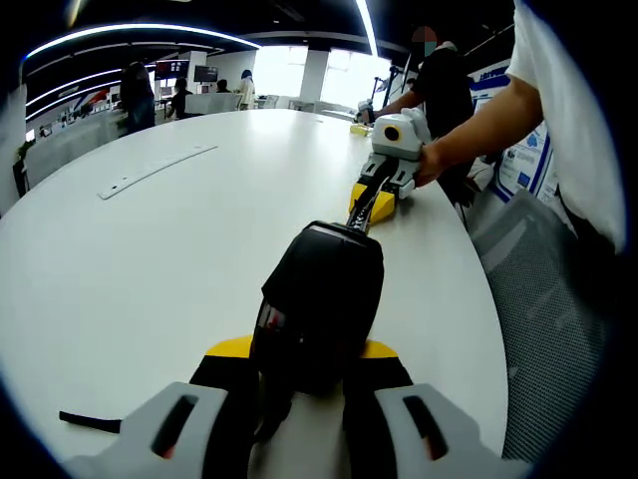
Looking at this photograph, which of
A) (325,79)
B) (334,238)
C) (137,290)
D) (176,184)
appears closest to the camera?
(334,238)

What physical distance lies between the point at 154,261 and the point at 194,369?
0.107 m

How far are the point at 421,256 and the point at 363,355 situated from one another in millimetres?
185

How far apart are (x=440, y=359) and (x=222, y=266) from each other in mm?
200

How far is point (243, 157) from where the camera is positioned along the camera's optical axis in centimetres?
38.1

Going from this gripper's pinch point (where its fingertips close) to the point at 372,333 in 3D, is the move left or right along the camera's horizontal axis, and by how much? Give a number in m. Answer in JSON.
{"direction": "right", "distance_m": 0.043}

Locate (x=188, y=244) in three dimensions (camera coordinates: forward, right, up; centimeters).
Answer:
(17.6, -11.7, -0.2)

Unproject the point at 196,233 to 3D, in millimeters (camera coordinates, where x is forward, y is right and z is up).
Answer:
(190, -117, 10)

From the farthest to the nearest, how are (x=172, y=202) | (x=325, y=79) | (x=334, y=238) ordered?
(x=325, y=79) → (x=172, y=202) → (x=334, y=238)

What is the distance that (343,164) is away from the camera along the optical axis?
1.496ft

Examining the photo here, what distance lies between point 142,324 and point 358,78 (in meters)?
5.870

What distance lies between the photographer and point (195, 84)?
2456 millimetres

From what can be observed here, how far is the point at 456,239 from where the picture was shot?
28.9 centimetres

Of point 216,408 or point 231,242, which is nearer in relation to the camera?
point 216,408

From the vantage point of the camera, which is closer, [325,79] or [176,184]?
[176,184]

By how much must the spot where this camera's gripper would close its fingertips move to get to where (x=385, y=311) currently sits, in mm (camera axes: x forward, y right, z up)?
(46, 59, 0)

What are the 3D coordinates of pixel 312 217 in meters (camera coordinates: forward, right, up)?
(0.250, 0.001, 0.030)

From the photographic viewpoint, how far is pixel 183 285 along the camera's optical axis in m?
0.141

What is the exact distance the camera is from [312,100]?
14.861 feet

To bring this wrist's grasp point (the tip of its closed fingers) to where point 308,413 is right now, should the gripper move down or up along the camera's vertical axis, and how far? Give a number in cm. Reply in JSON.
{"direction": "down", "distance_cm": 4.2}

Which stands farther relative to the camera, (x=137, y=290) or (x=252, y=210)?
(x=252, y=210)

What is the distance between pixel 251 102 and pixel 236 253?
4783 millimetres

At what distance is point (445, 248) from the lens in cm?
25.8

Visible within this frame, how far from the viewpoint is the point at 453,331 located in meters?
0.151

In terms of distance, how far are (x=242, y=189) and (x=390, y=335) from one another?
0.253 m

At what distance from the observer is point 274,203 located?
26.0cm

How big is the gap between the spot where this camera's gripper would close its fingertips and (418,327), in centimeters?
9.6
